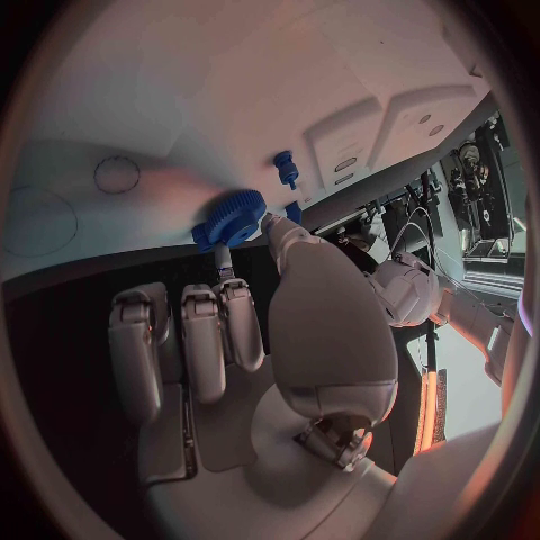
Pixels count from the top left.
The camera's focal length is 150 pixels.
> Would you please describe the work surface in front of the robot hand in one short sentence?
It is a smooth, whitish surface with circles drawn on it and some recessed shapes.
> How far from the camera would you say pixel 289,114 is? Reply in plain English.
Pixel 289,114 lies at roughly 65 mm from the camera.
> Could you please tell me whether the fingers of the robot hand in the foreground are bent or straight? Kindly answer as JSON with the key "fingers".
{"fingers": "bent"}
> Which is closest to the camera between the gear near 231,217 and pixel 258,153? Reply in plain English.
For the gear near 231,217 versus pixel 258,153, closer to the camera is pixel 258,153.
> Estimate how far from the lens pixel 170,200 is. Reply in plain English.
Along the camera's viewing axis, pixel 170,200 is 90 mm out.
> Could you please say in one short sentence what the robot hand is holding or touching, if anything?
The robot hand is touching a blue, toothed, gear-like wheel with its fingertips.
